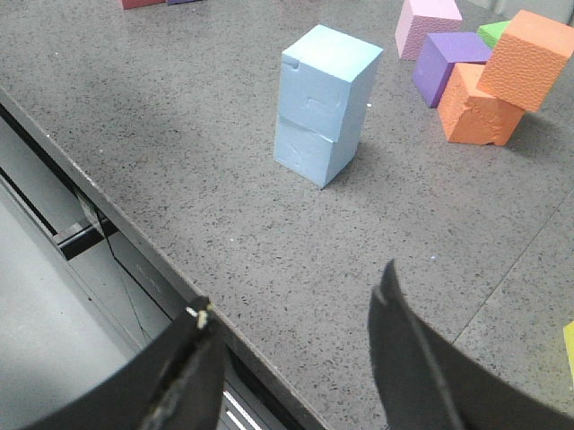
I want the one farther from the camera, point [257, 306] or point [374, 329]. point [257, 306]
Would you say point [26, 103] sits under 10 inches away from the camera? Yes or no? No.
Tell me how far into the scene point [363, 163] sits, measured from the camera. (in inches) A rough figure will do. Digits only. 17
